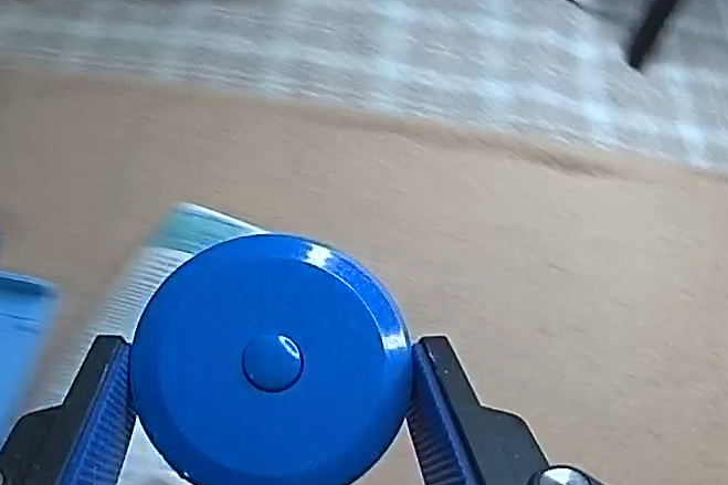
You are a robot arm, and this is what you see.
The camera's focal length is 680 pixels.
[request] For the round blue disc at <267, 358>, is its width over 8 centimetres? Return a boolean.
[reply] False
[request] The round blue disc at <267, 358> is how far from the camera? Say it as you would aloud.
[reply] Eleven centimetres.
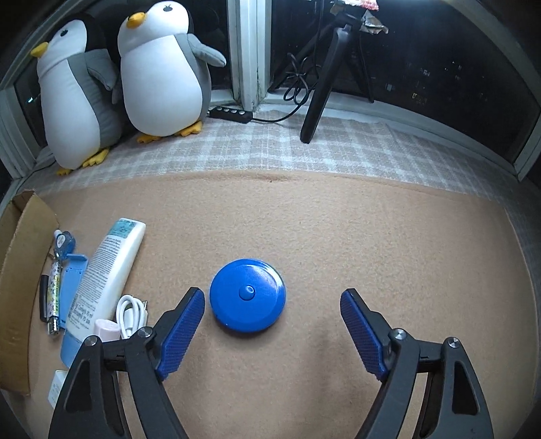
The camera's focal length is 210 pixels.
[request] The white tube at <104, 279> is how far from the camera? Say it as you would aloud.
[reply] Twelve centimetres.
